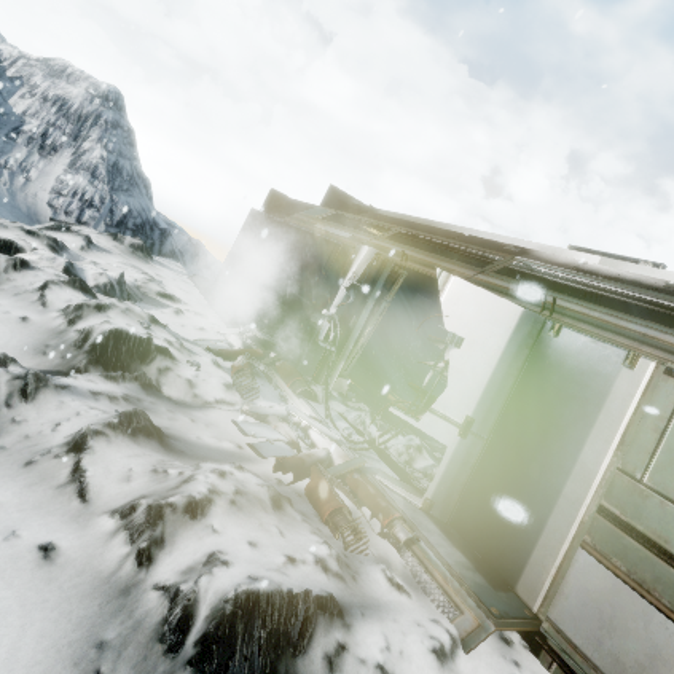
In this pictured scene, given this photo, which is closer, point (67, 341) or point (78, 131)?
point (67, 341)

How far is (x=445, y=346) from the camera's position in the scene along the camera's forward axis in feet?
20.1

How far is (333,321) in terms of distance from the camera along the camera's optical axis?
9788 millimetres

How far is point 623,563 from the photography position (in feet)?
14.2

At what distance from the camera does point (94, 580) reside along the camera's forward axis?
3795 mm

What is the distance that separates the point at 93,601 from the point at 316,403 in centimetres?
512

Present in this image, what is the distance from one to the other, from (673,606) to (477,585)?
170 centimetres

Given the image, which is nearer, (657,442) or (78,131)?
(657,442)

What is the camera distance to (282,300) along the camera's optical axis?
39.7ft

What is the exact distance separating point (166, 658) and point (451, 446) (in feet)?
12.1

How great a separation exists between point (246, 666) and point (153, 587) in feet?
2.61

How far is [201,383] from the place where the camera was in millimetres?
7844

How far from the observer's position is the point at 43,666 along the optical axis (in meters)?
3.32

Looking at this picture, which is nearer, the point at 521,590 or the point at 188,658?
the point at 188,658

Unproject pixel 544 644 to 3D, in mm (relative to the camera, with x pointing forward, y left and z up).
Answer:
(4712, -1893, -2736)

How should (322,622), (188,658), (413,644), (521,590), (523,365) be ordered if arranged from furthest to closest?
(523,365)
(521,590)
(413,644)
(322,622)
(188,658)

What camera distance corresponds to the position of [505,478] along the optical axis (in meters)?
5.73

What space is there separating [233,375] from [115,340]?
5.52ft

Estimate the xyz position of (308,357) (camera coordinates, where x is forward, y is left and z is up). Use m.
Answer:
(9.74, 0.47, -0.34)

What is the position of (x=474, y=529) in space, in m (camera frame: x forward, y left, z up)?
(5.89, -1.59, -2.15)

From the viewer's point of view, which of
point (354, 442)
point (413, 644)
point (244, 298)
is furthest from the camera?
point (244, 298)

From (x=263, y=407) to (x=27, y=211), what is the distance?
12286mm

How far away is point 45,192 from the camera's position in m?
16.4
